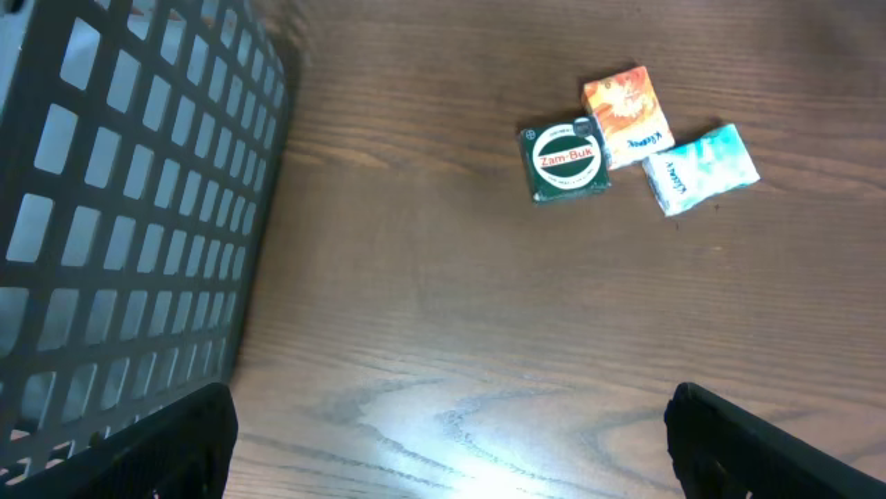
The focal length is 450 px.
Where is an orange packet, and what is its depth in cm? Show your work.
Location: (619, 96)
Edge pixels: (611, 77), (643, 158)
Span in the image = √((643 − 611)² + (158 − 77)²) = 87 px
Real span ≈ 7.4 cm
Depth = focal length × real span / span in the image = 450 × 7.4 / 87 = 38.3 cm
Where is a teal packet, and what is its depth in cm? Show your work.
Location: (702, 168)
Edge pixels: (654, 189), (747, 150)
Span in the image = √((747 − 654)² + (189 − 150)²) = 101 px
Real span ≈ 7.7 cm
Depth = focal length × real span / span in the image = 450 × 7.7 / 101 = 34.3 cm
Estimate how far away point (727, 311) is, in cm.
37.2
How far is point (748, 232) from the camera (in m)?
0.38
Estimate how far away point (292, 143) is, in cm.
41.5
